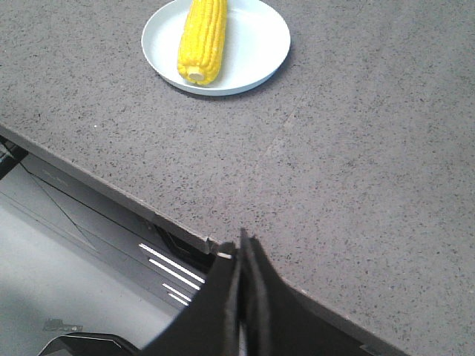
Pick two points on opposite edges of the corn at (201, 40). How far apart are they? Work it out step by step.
Real size: about 5.0 cm
Opposite edges: (181, 39), (224, 43)
Size in the image = sqrt((224 - 181)^2 + (43 - 39)^2) = 43 px
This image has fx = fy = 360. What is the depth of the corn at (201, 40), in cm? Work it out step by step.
Distance from the camera = focal length * real size / size in the image = 360 * 5.0 / 43 = 41.9 cm
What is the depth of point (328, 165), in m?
0.382
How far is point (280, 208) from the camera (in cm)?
35.4
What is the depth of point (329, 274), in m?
0.321
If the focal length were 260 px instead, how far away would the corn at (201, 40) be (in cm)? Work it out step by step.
Distance from the camera = focal length * real size / size in the image = 260 * 5.0 / 43 = 30.2 cm
